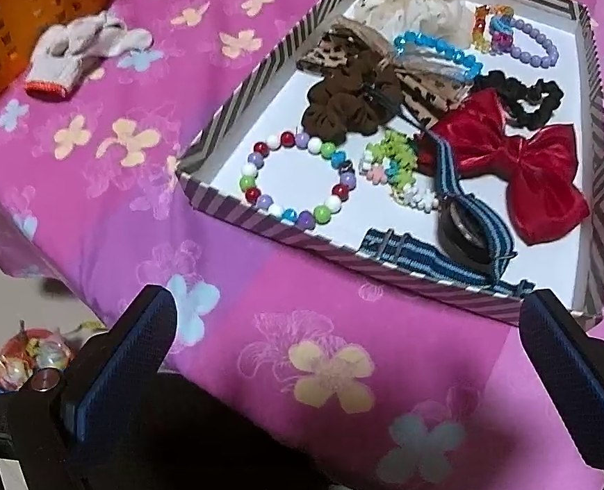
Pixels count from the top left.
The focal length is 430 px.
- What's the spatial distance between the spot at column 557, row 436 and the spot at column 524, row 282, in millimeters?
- 83 mm
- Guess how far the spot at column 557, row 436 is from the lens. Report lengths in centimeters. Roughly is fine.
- 17 cm
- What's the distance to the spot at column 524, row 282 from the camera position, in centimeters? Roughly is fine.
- 20 cm
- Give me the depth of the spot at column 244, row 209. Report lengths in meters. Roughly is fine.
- 0.21 m
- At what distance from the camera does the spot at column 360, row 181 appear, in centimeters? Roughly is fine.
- 25 cm
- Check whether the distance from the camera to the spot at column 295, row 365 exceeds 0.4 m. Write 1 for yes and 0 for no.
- 0
